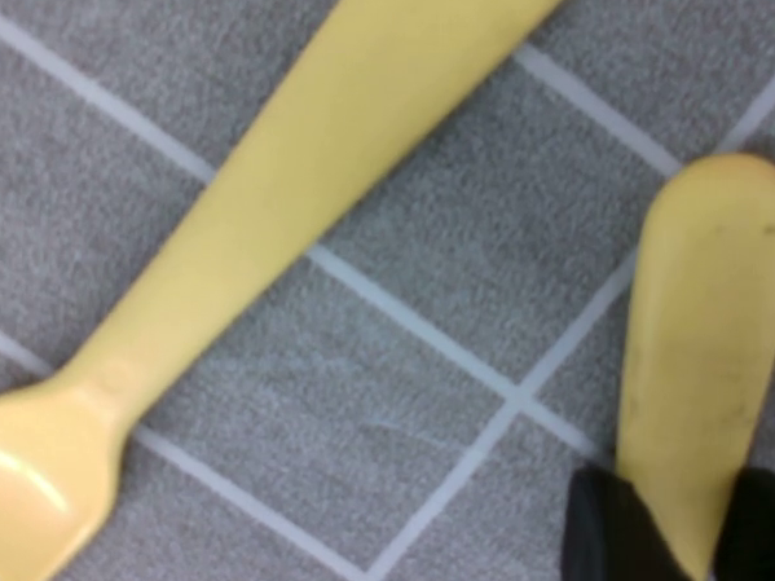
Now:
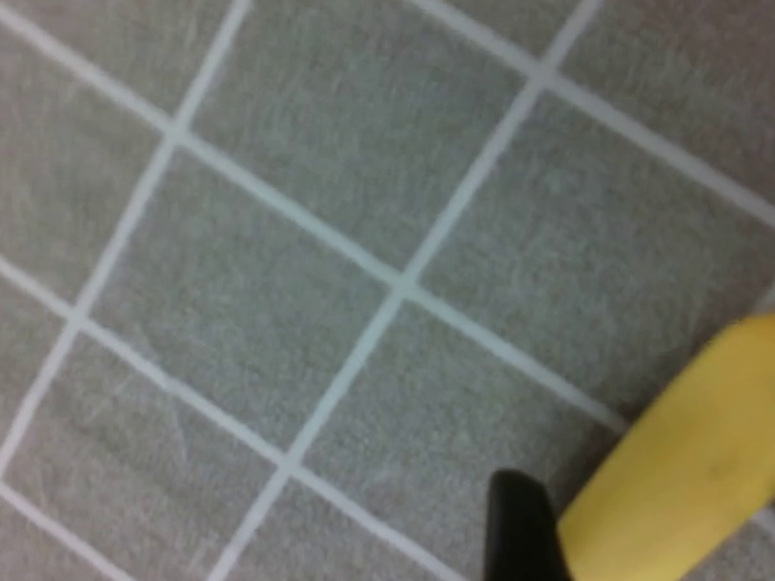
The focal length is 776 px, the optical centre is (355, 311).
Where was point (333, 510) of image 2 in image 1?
[25, 64]
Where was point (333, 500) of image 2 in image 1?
[25, 50]
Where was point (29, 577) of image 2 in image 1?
out of view
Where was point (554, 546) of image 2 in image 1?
on the gripper
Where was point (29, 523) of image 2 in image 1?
out of view
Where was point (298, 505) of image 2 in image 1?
out of view
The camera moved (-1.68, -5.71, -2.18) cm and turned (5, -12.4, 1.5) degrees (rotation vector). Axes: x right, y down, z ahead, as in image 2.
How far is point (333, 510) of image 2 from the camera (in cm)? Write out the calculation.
In image 1: (25, 64)
Lens distortion: small
Without the rotation = (25, 64) rotated by (-5, 12.4, -1.5) degrees = (209, 156)
Shift in y = 156 - 510 = -354 px
Pixels from centre = 156 - 311 = -155 px
Depth = (focal length · move down - pixels from centre · move ahead) / shift = (776 · (-5.71) - (-155) · (-2.18)) / (-354) = (-4430.96 - 337.9) / (-354) = -4768.86 / (-354) = 13.5 cm
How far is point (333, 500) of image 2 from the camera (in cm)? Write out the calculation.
In image 1: (25, 50)
Lens distortion: small
Without the rotation = (25, 50) rotated by (-5, 12.4, -1.5) degrees = (209, 143)
Shift in y = 143 - 500 = -357 px
Pixels from centre = 143 - 311 = -168 px
Depth = (focal length · move down - pixels from centre · move ahead) / shift = (776 · (-5.71) - (-168) · (-2.18)) / (-357) = (-4430.96 - 366.24) / (-357) = -4797.2 / (-357) = 13.4 cm
